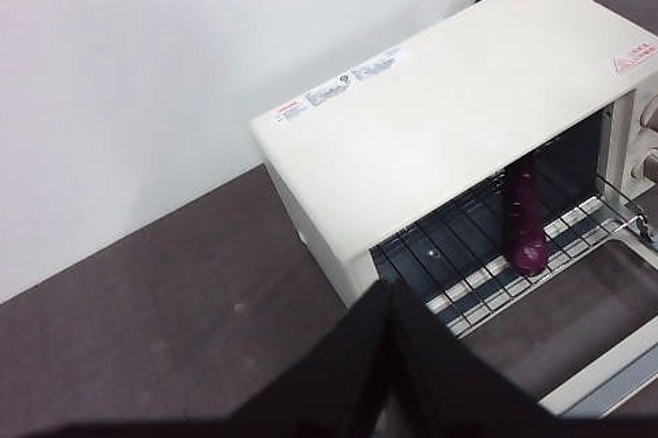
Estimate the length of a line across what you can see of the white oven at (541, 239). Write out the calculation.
Physical span ≈ 38.7 cm
Opposite edges: (431, 27), (624, 399)
Apparent span = sqrt((624 - 431)^2 + (399 - 27)^2) = 419 px
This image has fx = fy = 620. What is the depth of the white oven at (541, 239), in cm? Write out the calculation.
Distance from the camera = focal length * physical span / apparent span = 620 * 38.7 / 419 = 57.3 cm
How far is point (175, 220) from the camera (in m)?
0.83
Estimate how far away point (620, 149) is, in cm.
60.2
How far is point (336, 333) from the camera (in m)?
0.10
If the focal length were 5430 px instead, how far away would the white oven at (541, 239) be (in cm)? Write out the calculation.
Distance from the camera = focal length * physical span / apparent span = 5430 * 38.7 / 419 = 501.5 cm
